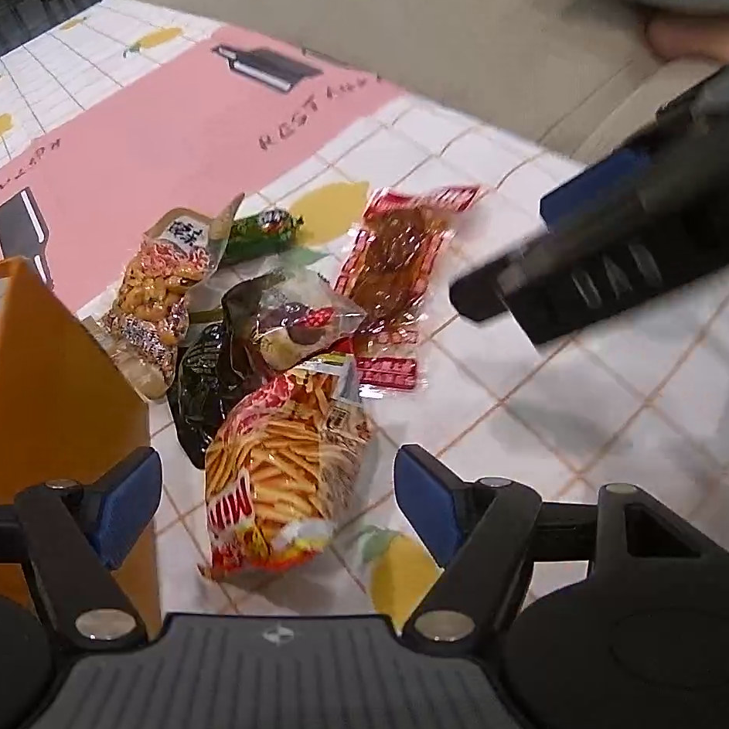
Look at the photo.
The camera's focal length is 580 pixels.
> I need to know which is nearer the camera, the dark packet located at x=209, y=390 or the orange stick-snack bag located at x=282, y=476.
orange stick-snack bag
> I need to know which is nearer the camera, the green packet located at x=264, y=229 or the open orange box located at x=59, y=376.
open orange box
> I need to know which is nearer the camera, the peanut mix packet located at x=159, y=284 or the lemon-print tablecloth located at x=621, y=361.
lemon-print tablecloth
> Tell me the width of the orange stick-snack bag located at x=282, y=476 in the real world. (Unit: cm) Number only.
5.7
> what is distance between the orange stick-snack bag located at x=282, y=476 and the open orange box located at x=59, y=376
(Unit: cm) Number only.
9.5
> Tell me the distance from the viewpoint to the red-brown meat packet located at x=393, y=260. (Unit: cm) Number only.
29.0
